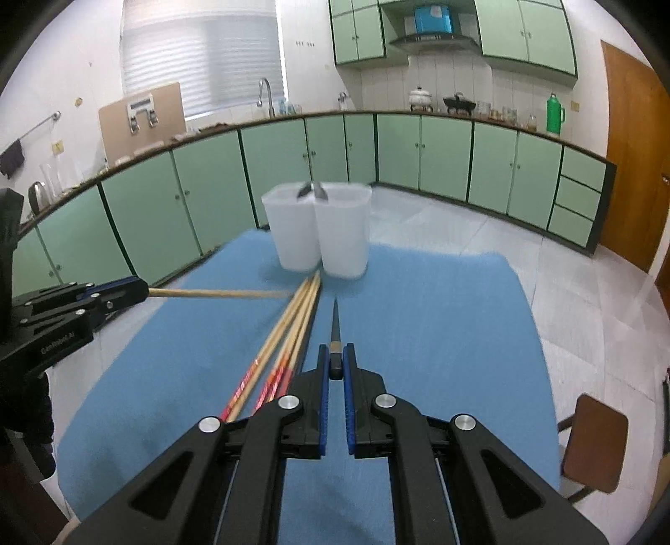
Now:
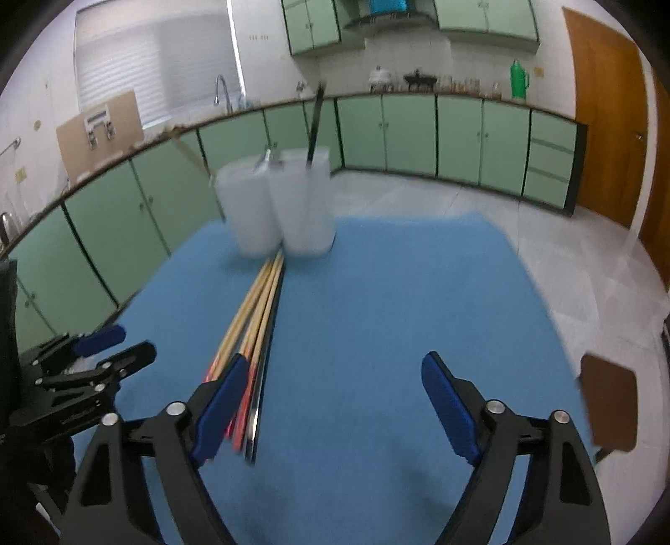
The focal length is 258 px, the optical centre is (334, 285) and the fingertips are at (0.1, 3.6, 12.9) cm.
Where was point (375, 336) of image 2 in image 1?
[393, 358]
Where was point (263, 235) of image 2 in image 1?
[304, 255]
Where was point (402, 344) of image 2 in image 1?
[413, 371]
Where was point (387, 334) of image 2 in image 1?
[404, 358]
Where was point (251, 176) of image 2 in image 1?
[298, 203]
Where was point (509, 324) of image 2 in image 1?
[507, 361]
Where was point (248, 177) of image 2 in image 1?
[295, 203]
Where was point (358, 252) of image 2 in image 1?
[387, 279]
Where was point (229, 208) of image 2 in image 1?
[274, 225]
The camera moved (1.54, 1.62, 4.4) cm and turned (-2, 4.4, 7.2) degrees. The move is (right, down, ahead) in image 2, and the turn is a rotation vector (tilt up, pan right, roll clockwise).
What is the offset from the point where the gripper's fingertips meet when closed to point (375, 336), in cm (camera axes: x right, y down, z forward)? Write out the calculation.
Match in image 1: (393, 358)
Lens distortion: small
Without the rotation = (393, 358) rotated by (2, -4.4, -7.2) degrees = (380, 341)
Shift in x = 380 - 375 = 5 px, too small to triangulate
Depth ≈ 22.3 cm
Right of the camera = (x - centre x) × depth / focal length = (375 - 334) × 22.3 / 258 = 3.5 cm
Down from the camera = (y - centre y) × depth / focal length = (336 - 285) × 22.3 / 258 = 4.4 cm
From the fingertips = (right, down, depth) - fingertips = (3.5, 4.4, 22.3) - (0.1, 3.6, 12.9) = (3.4, 0.8, 9.4) cm
If I closed now, would that point be between the fingertips? no
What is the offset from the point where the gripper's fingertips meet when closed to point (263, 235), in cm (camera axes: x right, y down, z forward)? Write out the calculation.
Match in image 1: (304, 255)
Lens distortion: too large to triangulate
Depth ≈ 33.0 cm
Right of the camera ≈ -9.6 cm
Down from the camera ≈ -6.6 cm
From the fingertips = (right, down, depth) - fingertips = (-9.6, -6.6, 33.0) - (0.1, 3.6, 12.9) = (-9.7, -10.2, 20.1) cm
If I closed now, would that point be between the fingertips? no
